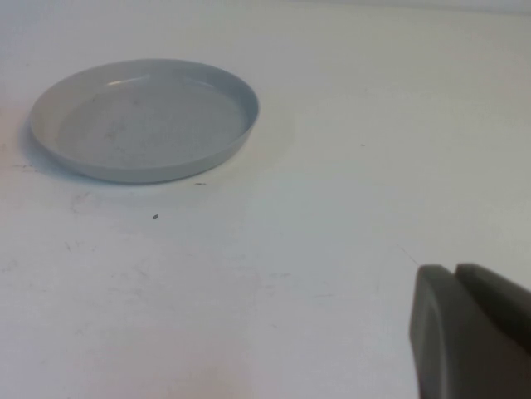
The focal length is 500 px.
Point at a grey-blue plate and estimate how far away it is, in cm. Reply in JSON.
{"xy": [241, 125], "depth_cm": 38.6}
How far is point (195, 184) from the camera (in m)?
0.339
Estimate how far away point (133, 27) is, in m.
0.537
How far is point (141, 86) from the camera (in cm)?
42.6
